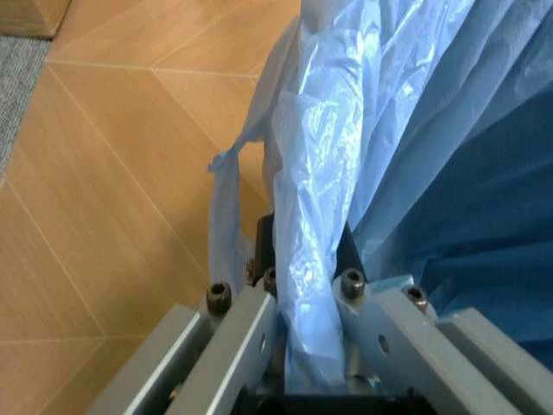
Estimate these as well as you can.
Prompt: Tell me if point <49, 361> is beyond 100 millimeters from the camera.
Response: Yes

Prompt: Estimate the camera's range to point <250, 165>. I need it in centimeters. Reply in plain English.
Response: From where the picture was taken, point <250, 165> is about 49.4 centimeters away.

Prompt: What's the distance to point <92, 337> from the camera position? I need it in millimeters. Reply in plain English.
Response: The estimated depth of point <92, 337> from the camera is 367 millimeters.

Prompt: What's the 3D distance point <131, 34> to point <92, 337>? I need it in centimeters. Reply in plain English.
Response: The distance separating point <131, 34> and point <92, 337> is roughly 47.6 centimeters.

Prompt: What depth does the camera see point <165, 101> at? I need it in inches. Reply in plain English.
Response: Point <165, 101> sits 21.5 inches from the camera.

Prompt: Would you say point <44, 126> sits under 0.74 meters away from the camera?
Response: Yes

